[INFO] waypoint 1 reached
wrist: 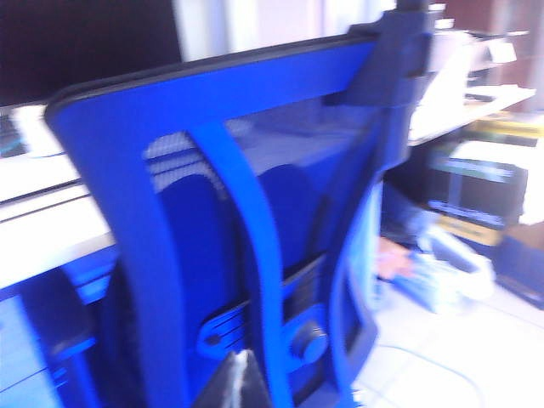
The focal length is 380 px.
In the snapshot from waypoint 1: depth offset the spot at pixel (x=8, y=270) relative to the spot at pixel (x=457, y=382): -653mm
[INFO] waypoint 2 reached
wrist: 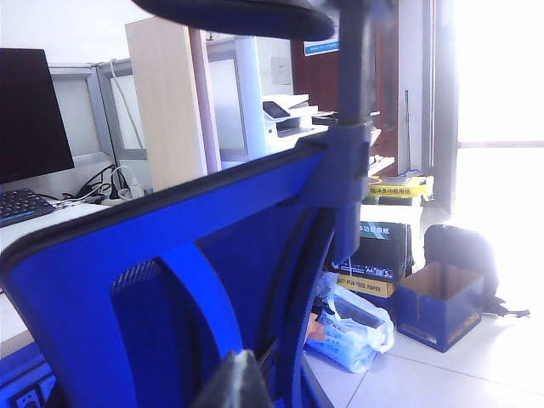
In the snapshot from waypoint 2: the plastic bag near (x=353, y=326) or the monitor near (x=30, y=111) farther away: the plastic bag
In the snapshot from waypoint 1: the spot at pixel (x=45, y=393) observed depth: 749mm
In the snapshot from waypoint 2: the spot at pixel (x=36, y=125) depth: 1089mm
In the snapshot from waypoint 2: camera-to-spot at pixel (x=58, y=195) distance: 1207mm
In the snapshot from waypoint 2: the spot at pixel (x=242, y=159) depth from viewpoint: 1068mm
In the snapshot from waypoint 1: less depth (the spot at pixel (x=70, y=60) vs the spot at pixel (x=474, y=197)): the spot at pixel (x=70, y=60)
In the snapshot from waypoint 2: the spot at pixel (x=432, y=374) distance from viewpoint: 1373mm
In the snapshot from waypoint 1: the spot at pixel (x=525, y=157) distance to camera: 1332mm
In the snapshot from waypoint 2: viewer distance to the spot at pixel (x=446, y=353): 1461mm
